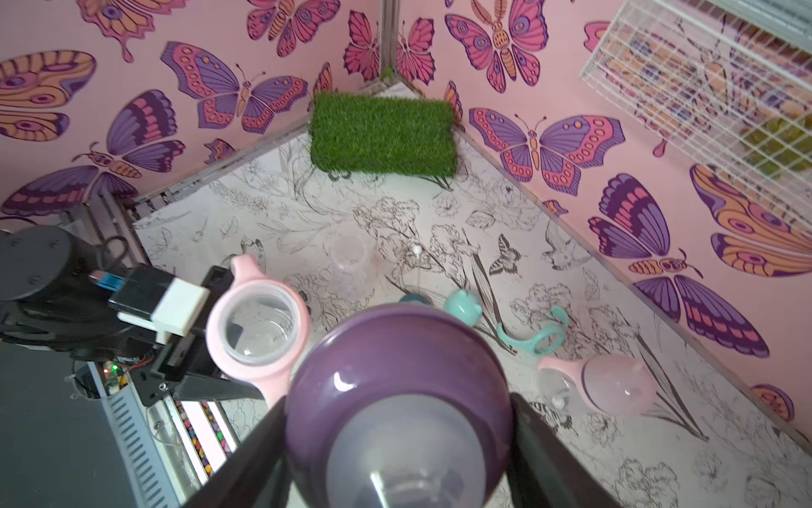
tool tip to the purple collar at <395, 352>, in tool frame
0.1 in to the left / 1.4 in up / 0.4 in back.
